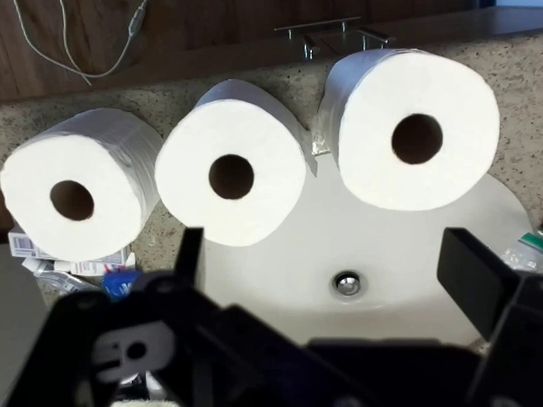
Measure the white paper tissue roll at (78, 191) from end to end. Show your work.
True size ≈ 16.7 cm
Edges: (22, 227), (162, 139)
Apparent size = √((162 - 22)² + (227 - 139)²) = 165 px
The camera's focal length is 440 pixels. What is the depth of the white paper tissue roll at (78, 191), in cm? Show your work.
Distance from the camera = focal length · true size / apparent size = 440 · 16.7 / 165 = 44.5 cm
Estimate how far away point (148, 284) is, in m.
0.12
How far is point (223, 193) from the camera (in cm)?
39.5
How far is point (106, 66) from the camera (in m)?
1.36
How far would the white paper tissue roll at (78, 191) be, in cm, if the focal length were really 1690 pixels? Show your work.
Distance from the camera = focal length · true size / apparent size = 1690 · 16.7 / 165 = 171.0 cm
